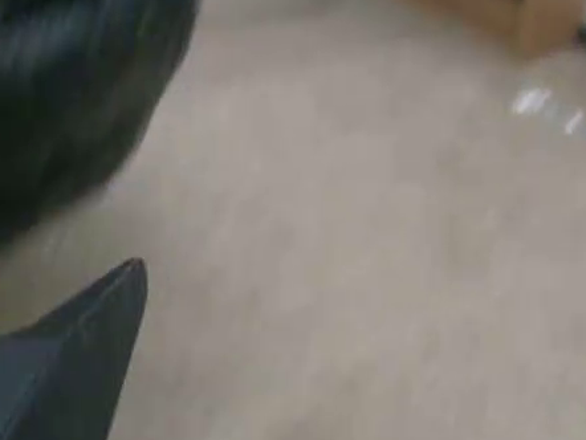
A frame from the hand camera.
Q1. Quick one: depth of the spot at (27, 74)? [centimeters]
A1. 29.5

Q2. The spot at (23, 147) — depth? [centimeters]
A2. 31.5

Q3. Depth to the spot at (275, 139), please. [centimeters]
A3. 80.6

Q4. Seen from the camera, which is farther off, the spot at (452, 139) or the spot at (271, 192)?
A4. spot at (452, 139)

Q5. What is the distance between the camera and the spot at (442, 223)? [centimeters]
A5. 74.1

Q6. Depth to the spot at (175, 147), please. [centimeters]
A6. 74.0

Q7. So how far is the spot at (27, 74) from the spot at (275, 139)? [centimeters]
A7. 52.1

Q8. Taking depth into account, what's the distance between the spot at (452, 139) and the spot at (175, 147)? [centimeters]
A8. 40.3

